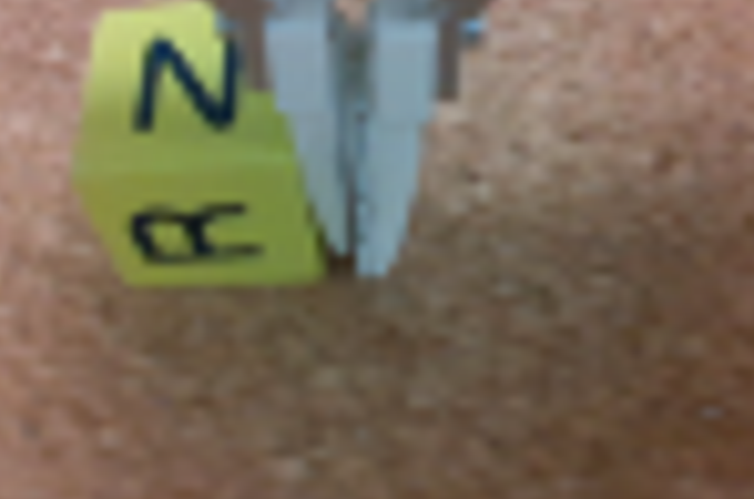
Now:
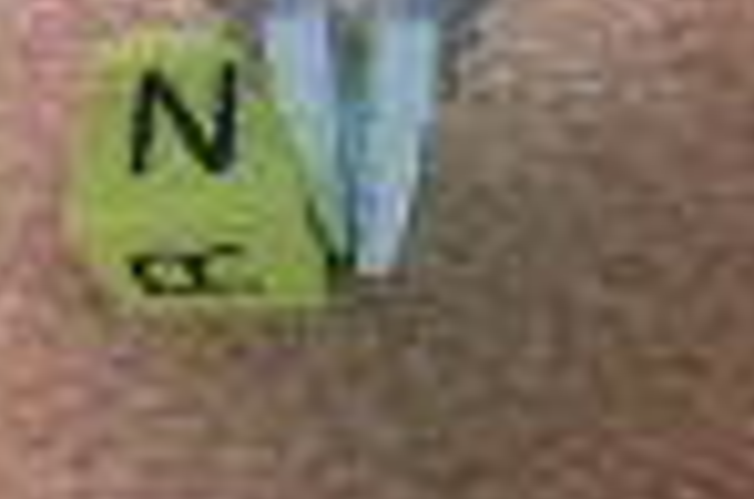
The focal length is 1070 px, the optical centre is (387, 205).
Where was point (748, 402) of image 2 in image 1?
[143, 340]
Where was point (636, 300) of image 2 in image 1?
[87, 248]
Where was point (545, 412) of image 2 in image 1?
out of view
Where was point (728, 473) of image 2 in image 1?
[99, 398]
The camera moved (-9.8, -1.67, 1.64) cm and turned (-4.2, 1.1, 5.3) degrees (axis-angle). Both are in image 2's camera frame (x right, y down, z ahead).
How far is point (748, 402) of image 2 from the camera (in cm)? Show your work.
Match in image 1: (143, 340)
Lens distortion: small
With the camera's turn undone = (143, 340) rotated by (4.2, -1.1, -5.3) degrees = (133, 284)
Disparity in x = 133 - 748 = -615 px
Pixels from centre = 133 - 387 = -254 px
Depth = (focal length * move right - pixels from centre * move ahead) / disparity = (1070 * (-9.8) - (-254) * 1.64) / (-615) = (-10486 - (-416.56)) / (-615) = -10069.44 / (-615) = 16.4 cm
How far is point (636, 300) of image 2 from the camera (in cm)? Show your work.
Match in image 1: (87, 248)
Lens distortion: small
With the camera's turn undone = (87, 248) rotated by (4.2, -1.1, -5.3) degrees = (67, 198)
Disparity in x = 67 - 636 = -569 px
Pixels from centre = 67 - 387 = -320 px
Depth = (focal length * move right - pixels from centre * move ahead) / disparity = (1070 * (-9.8) - (-320) * 1.64) / (-569) = (-10486 - (-524.8)) / (-569) = -9961.2 / (-569) = 17.5 cm
